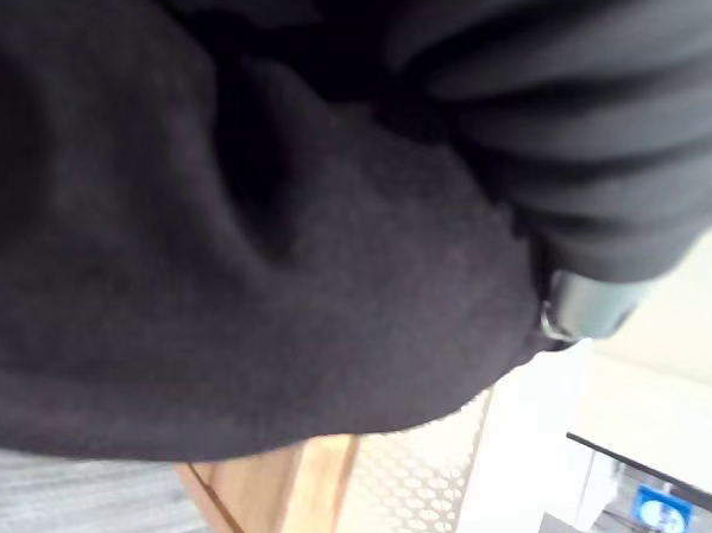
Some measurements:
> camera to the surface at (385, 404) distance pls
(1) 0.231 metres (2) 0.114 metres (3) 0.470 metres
2
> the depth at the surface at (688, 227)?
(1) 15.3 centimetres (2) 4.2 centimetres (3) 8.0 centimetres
3
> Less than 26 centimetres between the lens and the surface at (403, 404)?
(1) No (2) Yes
2
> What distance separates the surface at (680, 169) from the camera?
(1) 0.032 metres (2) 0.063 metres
2
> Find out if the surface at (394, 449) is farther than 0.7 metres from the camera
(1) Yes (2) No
2
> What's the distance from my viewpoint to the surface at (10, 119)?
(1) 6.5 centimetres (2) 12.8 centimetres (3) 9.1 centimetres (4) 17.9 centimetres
3
